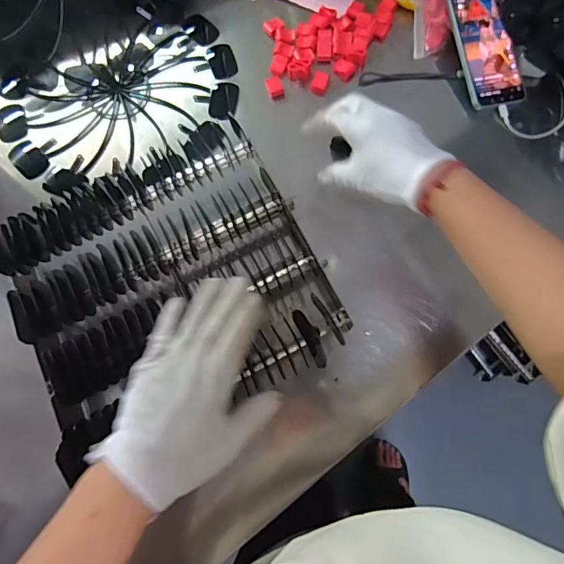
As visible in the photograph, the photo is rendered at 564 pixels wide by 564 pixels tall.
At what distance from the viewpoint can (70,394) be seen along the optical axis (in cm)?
47.0

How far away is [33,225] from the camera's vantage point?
499 mm

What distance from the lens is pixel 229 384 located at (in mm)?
386

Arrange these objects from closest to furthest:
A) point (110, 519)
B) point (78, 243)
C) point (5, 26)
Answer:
1. point (110, 519)
2. point (78, 243)
3. point (5, 26)

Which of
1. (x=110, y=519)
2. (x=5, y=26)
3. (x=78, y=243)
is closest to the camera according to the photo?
(x=110, y=519)

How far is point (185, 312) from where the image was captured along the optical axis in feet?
1.339

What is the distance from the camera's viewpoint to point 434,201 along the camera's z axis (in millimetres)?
375

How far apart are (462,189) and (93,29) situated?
57.3cm

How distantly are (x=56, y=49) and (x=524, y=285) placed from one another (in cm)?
65.1

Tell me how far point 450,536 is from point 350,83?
0.539 meters

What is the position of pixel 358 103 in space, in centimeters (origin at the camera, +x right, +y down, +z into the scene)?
(7.5, -17.4, 42.4)

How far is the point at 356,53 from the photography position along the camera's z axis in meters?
0.601

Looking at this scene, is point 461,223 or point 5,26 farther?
point 5,26

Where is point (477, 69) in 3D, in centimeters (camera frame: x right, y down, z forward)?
(25.7, -28.1, 56.5)

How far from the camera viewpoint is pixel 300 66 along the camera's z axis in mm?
597

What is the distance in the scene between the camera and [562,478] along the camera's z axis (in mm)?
300

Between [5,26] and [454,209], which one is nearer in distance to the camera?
[454,209]

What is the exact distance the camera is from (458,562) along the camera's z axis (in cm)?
25.6

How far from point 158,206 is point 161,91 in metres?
0.208

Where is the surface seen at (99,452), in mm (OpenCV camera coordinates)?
(-141, 128, 380)

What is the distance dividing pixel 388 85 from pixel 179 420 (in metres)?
0.508

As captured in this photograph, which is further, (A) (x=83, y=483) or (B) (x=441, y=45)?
(B) (x=441, y=45)

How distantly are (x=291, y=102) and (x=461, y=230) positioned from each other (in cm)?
34.4
